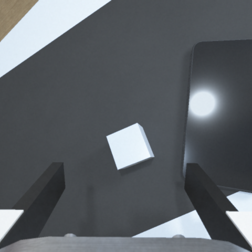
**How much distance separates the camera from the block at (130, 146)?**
~18.5cm

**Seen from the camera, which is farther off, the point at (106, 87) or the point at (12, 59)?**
the point at (12, 59)

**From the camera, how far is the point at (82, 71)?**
~25.1cm

